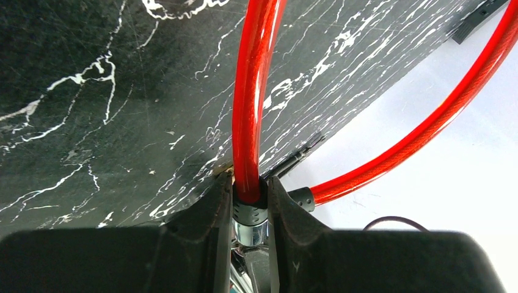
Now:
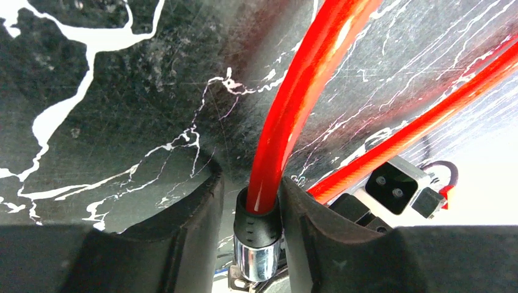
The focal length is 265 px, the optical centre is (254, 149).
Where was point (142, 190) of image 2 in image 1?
[42, 140]
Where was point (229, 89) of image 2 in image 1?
[149, 10]
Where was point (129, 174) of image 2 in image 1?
[26, 115]
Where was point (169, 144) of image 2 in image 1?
[79, 76]
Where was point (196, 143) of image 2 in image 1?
[111, 77]
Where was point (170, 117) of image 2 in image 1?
[80, 37]
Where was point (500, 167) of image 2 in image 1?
[364, 125]
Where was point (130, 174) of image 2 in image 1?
[27, 115]
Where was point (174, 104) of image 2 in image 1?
[86, 18]
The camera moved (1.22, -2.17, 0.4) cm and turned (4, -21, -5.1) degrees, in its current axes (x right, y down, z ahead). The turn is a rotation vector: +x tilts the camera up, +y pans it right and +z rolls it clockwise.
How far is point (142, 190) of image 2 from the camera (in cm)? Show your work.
In image 1: (42, 140)
Lens distortion: small
Corrected for the turn = (42, 140) rotated by (-4, 21, 5.1) degrees = (170, 147)
Disparity in y = 147 - 190 = -43 px
Pixels from centre = 147 - 149 = -2 px
Depth = (focal length × move down - pixels from centre × move ahead) / disparity = (265 × (-2.17) - (-2) × 0.4) / (-43) = (-575.05 - (-0.8)) / (-43) = -574.25 / (-43) = 13.4 cm
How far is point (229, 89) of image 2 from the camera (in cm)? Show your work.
In image 1: (149, 10)
Lens distortion: small
Corrected for the turn = (149, 10) rotated by (-4, 21, 5.1) degrees = (263, 37)
Disparity in y = 37 - 89 = -52 px
Pixels from centre = 37 - 149 = -112 px
Depth = (focal length × move down - pixels from centre × move ahead) / disparity = (265 × (-2.17) - (-112) × 0.4) / (-52) = (-575.05 - (-44.8)) / (-52) = -530.25 / (-52) = 10.2 cm
